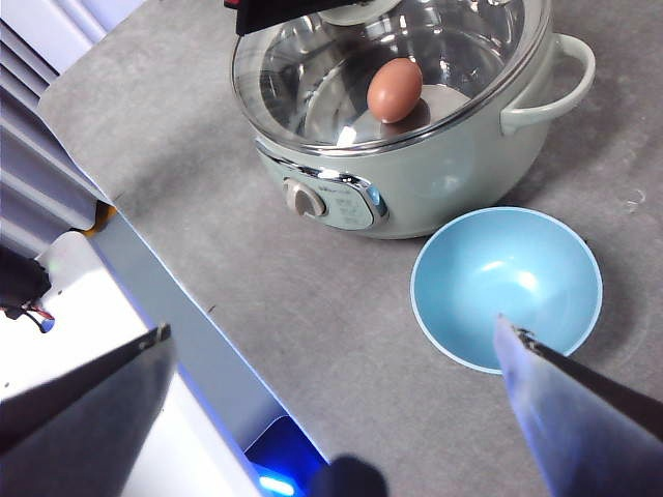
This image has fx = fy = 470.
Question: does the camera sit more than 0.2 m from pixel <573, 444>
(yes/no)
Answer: no

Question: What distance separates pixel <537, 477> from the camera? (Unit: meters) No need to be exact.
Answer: 0.30 m

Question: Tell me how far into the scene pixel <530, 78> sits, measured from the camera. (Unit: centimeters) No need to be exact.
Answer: 30 cm

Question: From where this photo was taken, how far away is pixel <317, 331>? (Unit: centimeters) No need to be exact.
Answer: 40 cm

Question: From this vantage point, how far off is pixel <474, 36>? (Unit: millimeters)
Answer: 382 mm

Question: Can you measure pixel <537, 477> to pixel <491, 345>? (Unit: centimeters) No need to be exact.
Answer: 9 cm

